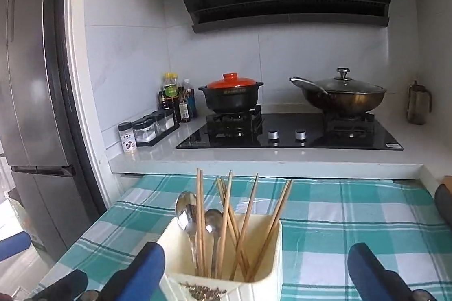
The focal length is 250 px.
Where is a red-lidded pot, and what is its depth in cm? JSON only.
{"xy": [231, 94], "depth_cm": 86.2}
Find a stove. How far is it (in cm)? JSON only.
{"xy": [249, 129], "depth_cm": 90.4}
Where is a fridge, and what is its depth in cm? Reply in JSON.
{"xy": [52, 146], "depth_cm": 77.1}
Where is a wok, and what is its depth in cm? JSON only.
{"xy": [342, 94], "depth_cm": 72.4}
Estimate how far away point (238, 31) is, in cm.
105.6
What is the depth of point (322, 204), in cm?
57.6
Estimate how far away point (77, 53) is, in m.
0.58
